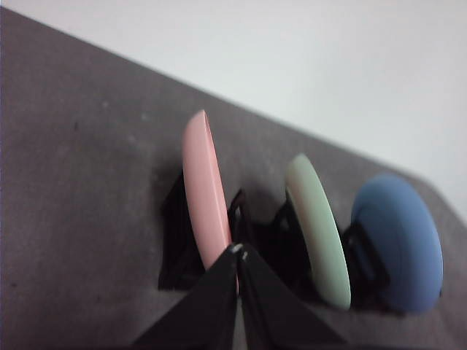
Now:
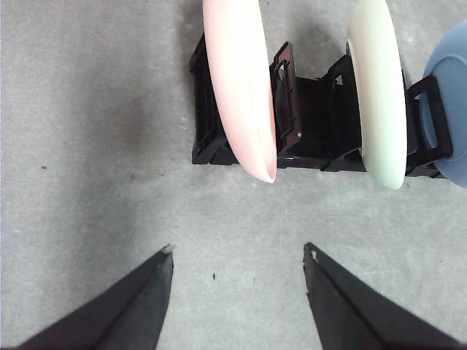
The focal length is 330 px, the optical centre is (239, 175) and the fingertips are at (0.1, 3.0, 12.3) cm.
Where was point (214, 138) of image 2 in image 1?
[183, 253]
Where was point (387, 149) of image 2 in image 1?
[330, 262]
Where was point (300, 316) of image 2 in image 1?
out of view
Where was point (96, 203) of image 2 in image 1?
[60, 322]
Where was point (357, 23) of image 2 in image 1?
[291, 175]
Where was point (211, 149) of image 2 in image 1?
[178, 269]
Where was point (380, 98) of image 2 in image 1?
[316, 220]
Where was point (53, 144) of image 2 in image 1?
[28, 265]
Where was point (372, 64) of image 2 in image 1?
[305, 197]
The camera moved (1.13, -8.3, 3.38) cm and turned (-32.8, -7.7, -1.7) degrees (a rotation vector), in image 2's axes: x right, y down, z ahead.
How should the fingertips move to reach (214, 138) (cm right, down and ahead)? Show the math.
In image 1: (183, 253)
Lens distortion: small
Without the rotation = (183, 253) rotated by (32.8, 7.7, 1.7) degrees = (229, 57)
Shift in y = 57 - 138 = -81 px
Pixels from centre = 57 - 175 = -118 px
Depth = (focal length · move down - pixels from centre · move ahead) / shift = (330 · (-8.3) - (-118) · 3.38) / (-81) = (-2739 - (-398.84)) / (-81) = -2340.16 / (-81) = 28.9 cm
Right of the camera = (x - centre x) · depth / focal length = (214 - 239) · 28.9 / 330 = -2.2 cm
Down from the camera = (y - centre y) · depth / focal length = (138 - 175) · 28.9 / 330 = -3.2 cm
Offset = (right, down, depth) - fingertips = (-2.2, -3.2, 28.9) - (0.1, 3.0, 12.3) = (-2.3, -6.2, 16.6) cm
Between the fingers? no
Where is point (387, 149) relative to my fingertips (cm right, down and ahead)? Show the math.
In image 1: (330, 262)
Lens distortion: small
Without the rotation = (330, 262) rotated by (32.8, 7.7, 1.7) degrees = (383, 70)
Shift in y = 70 - 149 = -79 px
Pixels from centre = 70 - 175 = -105 px
Depth = (focal length · move down - pixels from centre · move ahead) / shift = (330 · (-8.3) - (-105) · 3.38) / (-79) = (-2739 - (-354.9)) / (-79) = -2384.1 / (-79) = 30.2 cm
Right of the camera = (x - centre x) · depth / focal length = (387 - 239) · 30.2 / 330 = 13.5 cm
Down from the camera = (y - centre y) · depth / focal length = (149 - 175) · 30.2 / 330 = -2.4 cm
Offset = (right, down, depth) - fingertips = (13.5, -2.4, 30.2) - (0.1, 3.0, 12.3) = (13.4, -5.4, 17.9) cm
Between the fingers? no
